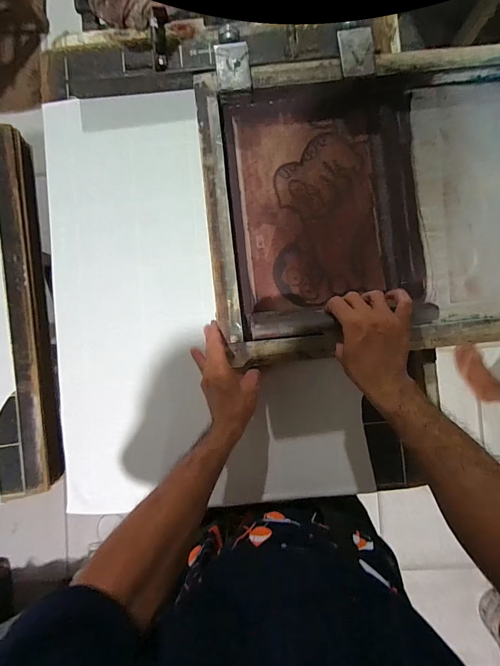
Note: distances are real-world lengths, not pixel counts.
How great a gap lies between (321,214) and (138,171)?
317 millimetres

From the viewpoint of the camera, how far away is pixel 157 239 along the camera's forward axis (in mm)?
573

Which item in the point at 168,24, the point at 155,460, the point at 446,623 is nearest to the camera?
the point at 155,460

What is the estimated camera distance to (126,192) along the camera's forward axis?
567 millimetres

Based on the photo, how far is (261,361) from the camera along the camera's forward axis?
51.8cm

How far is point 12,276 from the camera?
2.368ft

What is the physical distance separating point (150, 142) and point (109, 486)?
0.579 m

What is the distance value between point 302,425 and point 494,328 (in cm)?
32.9

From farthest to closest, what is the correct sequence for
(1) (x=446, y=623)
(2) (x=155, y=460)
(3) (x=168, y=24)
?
(1) (x=446, y=623) > (3) (x=168, y=24) > (2) (x=155, y=460)

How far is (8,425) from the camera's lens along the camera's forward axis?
71.6cm

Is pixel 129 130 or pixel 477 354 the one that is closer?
pixel 129 130

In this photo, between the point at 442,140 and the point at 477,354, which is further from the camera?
the point at 477,354

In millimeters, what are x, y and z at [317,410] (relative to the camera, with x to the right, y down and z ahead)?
(112, 128, 563)

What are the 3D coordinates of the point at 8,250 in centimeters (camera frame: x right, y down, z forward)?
(-51.7, -17.8, 72.7)

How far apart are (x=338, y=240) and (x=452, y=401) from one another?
1076 millimetres

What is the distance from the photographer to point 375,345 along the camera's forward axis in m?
0.396

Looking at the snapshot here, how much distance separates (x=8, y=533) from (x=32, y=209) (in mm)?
1310

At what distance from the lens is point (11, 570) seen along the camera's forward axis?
1.309 m

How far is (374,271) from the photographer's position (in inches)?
21.88

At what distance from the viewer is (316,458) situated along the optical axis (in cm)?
55.8

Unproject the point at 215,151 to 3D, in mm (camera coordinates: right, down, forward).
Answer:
(-54, -285, 532)

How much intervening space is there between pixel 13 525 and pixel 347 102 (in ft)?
5.850

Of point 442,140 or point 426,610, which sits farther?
point 426,610
